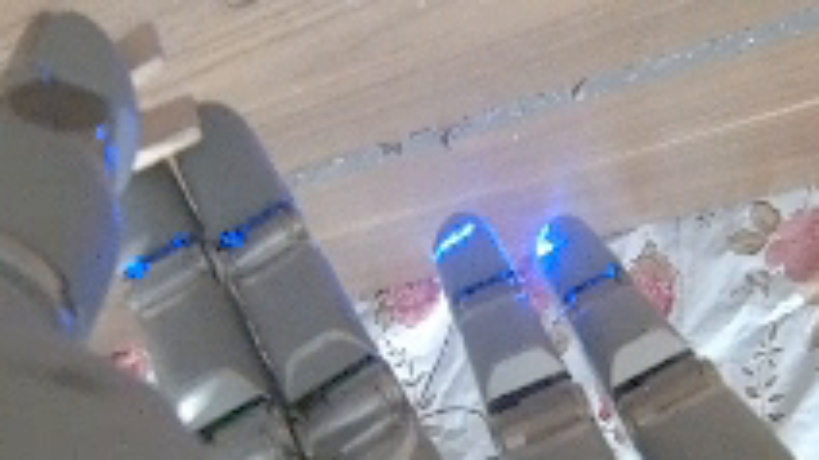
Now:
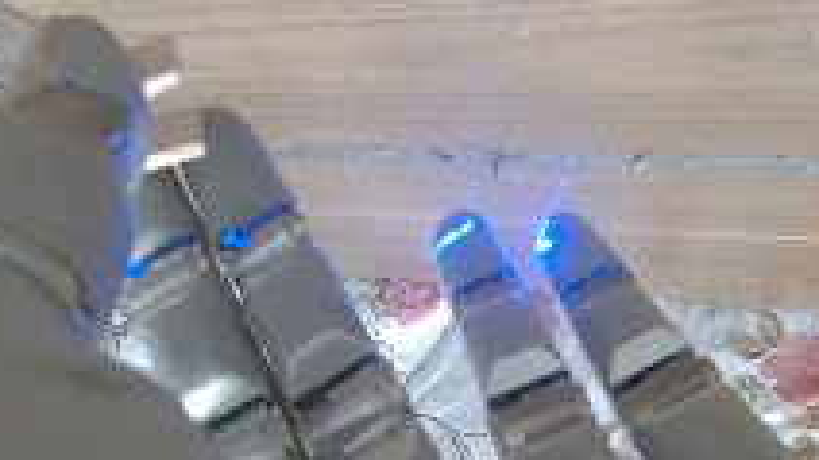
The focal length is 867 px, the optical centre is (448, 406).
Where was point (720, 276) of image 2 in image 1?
[701, 180]
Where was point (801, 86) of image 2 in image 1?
out of view
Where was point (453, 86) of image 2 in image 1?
[378, 75]
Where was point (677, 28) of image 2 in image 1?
out of view
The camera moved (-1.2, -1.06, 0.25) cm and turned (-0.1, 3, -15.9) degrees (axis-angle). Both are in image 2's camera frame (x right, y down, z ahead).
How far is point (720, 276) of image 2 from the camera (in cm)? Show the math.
In image 1: (701, 180)
Lens distortion: small, but non-square pixels can throw off triangulation
Estimated depth ~ 52.1 cm
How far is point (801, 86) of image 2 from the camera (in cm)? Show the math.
In image 1: out of view, so can't triangulate
Estimated depth ~ 27.1 cm
